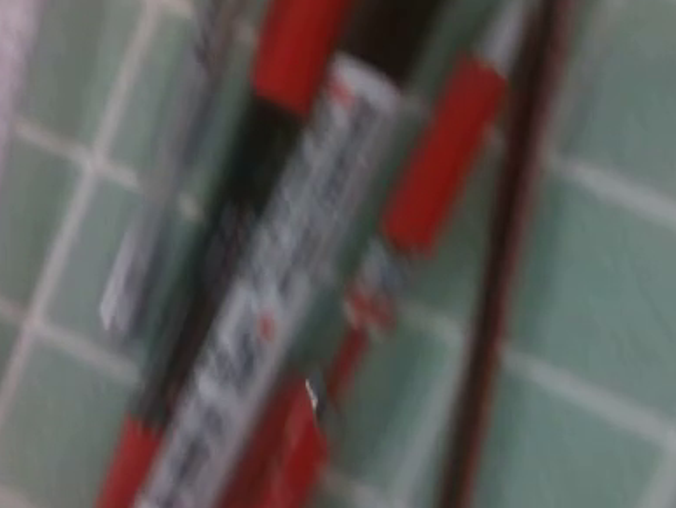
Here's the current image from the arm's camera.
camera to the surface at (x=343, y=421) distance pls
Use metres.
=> 0.239
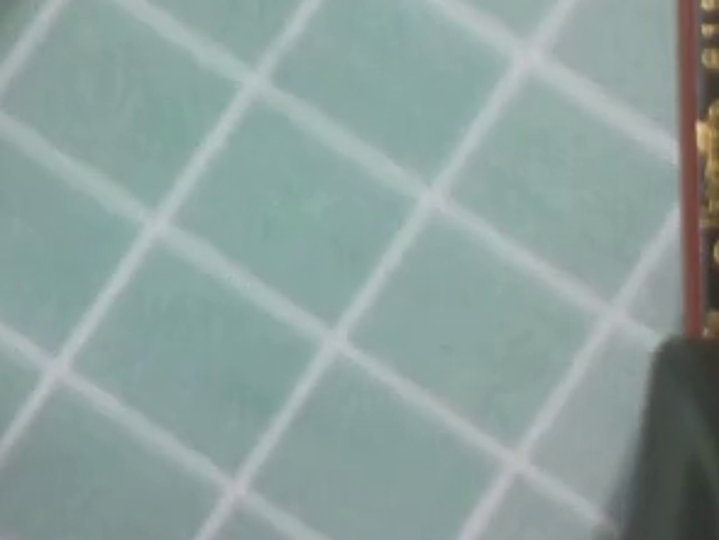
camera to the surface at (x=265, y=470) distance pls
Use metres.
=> 0.346
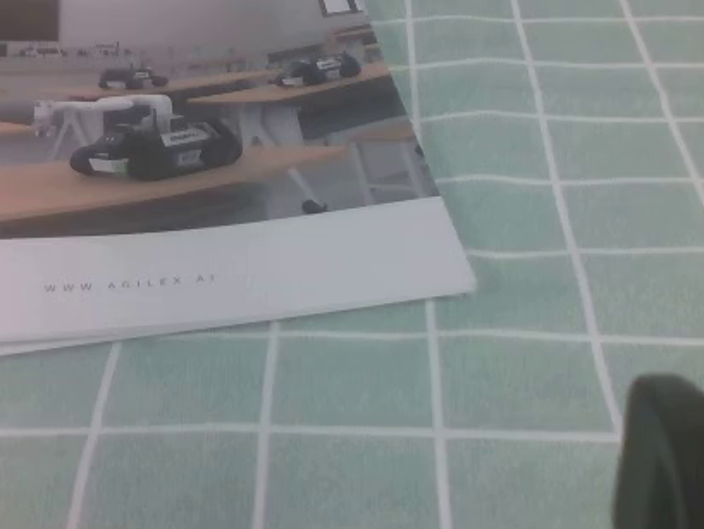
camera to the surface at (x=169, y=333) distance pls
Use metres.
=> 0.316
